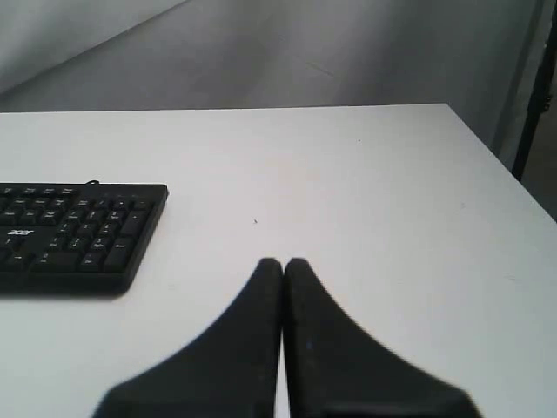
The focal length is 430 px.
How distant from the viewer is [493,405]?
276 millimetres

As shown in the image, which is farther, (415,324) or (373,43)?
(373,43)

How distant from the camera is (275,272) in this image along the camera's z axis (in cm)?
10.4

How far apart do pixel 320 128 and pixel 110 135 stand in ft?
0.97

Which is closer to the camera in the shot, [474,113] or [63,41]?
[63,41]

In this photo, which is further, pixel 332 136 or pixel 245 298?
pixel 332 136

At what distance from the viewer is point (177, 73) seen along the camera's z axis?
897 mm

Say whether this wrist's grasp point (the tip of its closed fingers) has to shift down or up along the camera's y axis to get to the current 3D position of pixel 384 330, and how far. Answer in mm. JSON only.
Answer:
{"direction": "down", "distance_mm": 70}

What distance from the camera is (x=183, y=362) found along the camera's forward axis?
6.5 centimetres

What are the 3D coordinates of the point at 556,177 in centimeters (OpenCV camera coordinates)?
(57.5, -3.1, 89.4)

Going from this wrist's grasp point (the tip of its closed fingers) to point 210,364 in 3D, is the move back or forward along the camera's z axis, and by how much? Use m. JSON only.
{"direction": "back", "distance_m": 0.056}

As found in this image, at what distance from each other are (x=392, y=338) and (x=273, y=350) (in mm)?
274

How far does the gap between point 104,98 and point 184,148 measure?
44.4 centimetres

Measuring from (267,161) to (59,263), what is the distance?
267 mm

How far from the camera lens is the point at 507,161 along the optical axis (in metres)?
1.02

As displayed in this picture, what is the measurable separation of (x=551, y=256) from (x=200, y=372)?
1.388 ft

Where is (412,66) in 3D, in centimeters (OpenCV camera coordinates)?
(28.3, -26.3, 90.4)

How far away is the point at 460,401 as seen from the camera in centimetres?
5.2

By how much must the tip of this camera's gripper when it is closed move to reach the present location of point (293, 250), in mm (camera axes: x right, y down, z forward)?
(13, 21, 278)

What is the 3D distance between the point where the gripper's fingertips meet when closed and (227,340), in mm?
49

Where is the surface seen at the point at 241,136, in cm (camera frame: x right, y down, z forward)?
(-5.1, -7.8, 59.8)

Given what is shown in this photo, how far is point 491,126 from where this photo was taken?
995 millimetres

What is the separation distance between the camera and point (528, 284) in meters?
0.36

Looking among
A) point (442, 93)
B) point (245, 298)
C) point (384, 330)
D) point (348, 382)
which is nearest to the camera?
point (348, 382)

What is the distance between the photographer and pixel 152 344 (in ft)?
1.03

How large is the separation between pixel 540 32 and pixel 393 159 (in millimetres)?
583

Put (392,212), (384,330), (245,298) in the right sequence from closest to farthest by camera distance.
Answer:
(245,298) < (384,330) < (392,212)
